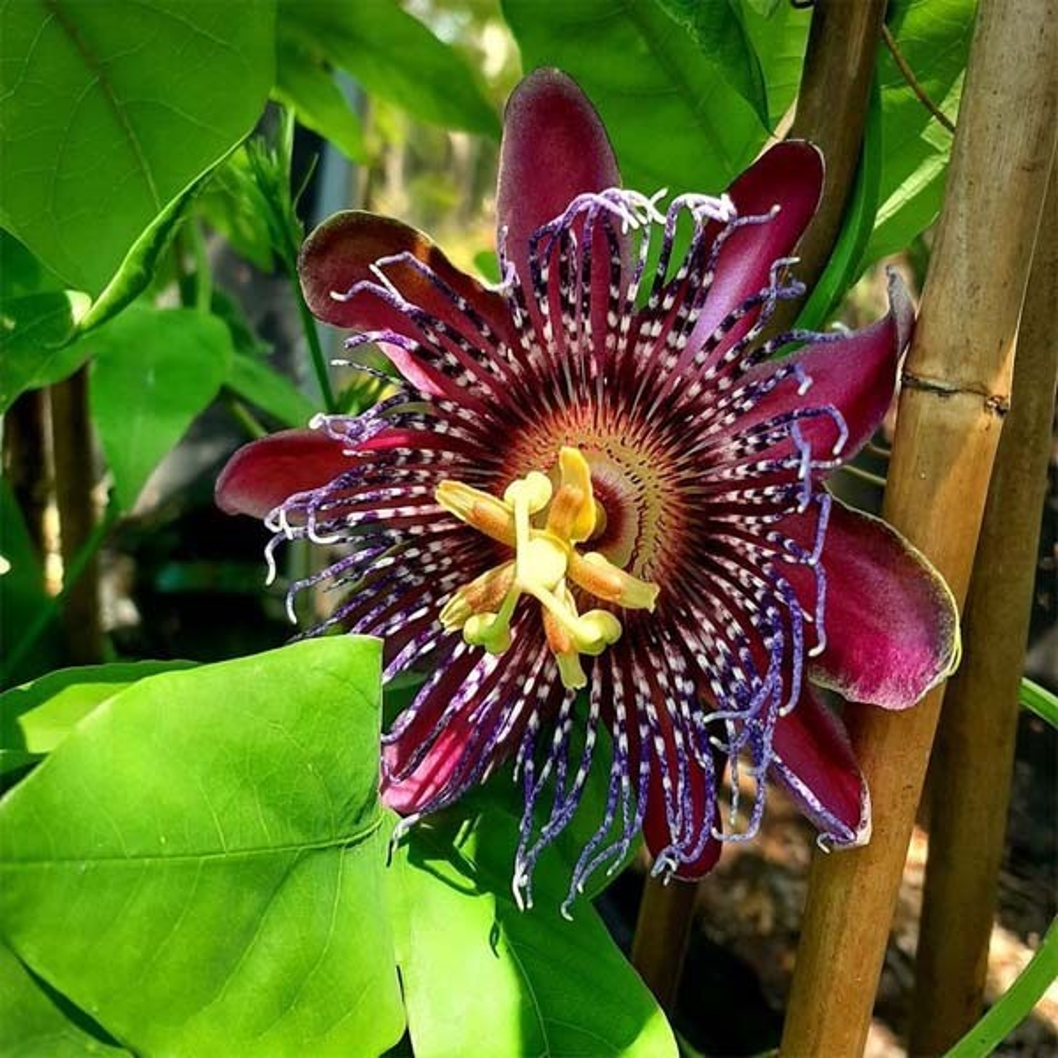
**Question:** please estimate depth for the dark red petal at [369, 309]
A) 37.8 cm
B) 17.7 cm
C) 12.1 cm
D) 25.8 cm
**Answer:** D

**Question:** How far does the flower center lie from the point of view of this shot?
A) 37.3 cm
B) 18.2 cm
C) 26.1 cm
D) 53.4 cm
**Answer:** C

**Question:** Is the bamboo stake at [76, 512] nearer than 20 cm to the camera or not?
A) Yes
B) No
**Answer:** B

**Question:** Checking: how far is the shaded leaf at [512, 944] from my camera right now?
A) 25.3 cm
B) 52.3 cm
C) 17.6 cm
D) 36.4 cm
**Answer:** A

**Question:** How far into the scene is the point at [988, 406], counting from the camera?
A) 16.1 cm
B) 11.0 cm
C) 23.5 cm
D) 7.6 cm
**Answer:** C

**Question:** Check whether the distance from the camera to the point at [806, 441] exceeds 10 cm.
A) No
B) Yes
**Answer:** B

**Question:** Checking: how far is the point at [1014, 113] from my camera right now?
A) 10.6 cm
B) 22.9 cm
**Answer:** B

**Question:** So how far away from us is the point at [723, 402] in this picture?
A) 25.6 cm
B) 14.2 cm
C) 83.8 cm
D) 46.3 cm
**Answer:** A

